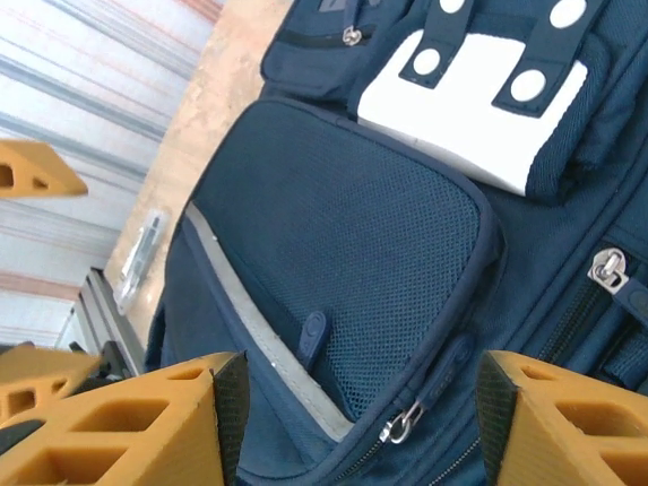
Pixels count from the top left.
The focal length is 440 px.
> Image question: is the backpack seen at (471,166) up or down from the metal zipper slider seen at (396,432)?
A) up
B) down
A
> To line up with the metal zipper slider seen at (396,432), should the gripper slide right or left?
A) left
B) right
B
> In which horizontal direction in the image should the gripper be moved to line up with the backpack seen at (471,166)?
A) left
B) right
B
